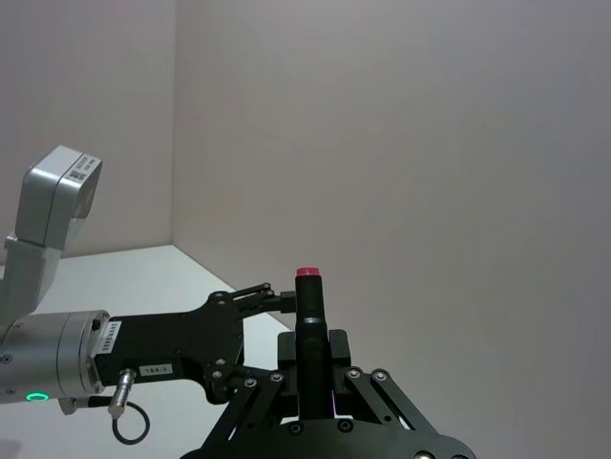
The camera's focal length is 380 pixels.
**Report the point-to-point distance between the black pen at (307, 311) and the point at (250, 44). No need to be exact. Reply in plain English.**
Best guess: 57 cm.

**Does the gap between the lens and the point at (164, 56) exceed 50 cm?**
yes

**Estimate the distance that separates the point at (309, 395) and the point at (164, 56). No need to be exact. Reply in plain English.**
That's roughly 82 cm.

